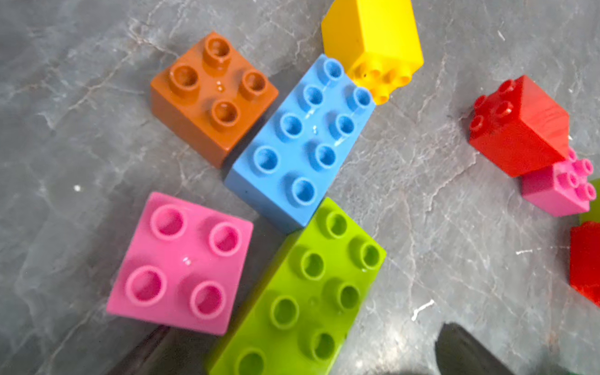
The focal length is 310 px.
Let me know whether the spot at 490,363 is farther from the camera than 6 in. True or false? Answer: false
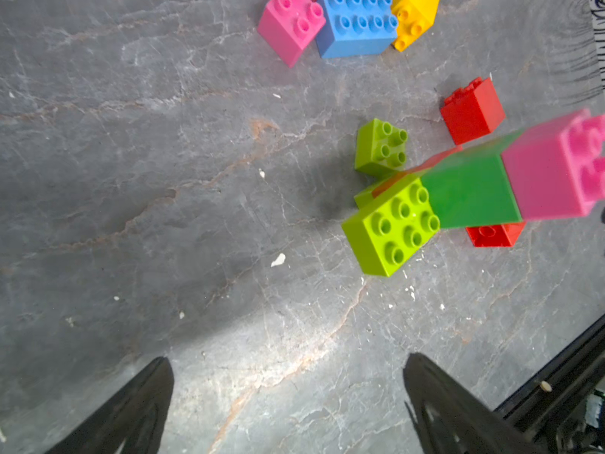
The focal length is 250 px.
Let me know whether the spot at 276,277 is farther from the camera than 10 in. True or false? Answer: false
